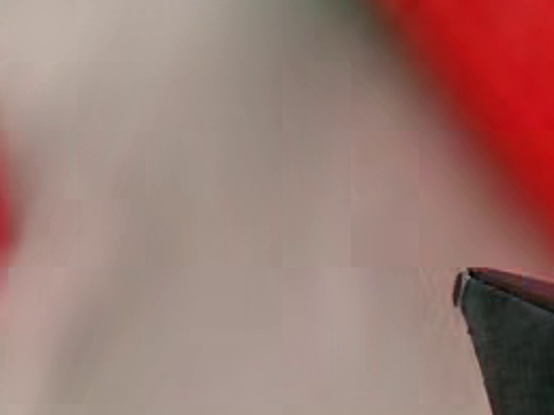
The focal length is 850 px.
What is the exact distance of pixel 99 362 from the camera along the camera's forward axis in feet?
0.493

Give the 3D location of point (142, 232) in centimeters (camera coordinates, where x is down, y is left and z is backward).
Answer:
(0.5, 2.7, -16.8)

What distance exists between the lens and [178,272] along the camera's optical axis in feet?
0.540

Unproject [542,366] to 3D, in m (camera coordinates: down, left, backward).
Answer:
(0.016, -0.026, -0.089)

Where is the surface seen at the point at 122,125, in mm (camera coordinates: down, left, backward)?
(-18, 34, -183)

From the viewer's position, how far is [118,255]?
164 millimetres

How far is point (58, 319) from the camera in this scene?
0.153m

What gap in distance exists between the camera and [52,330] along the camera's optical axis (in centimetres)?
15.1

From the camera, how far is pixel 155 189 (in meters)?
0.175

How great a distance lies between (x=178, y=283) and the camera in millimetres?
163

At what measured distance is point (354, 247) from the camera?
175 millimetres

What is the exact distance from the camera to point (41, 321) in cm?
15.2
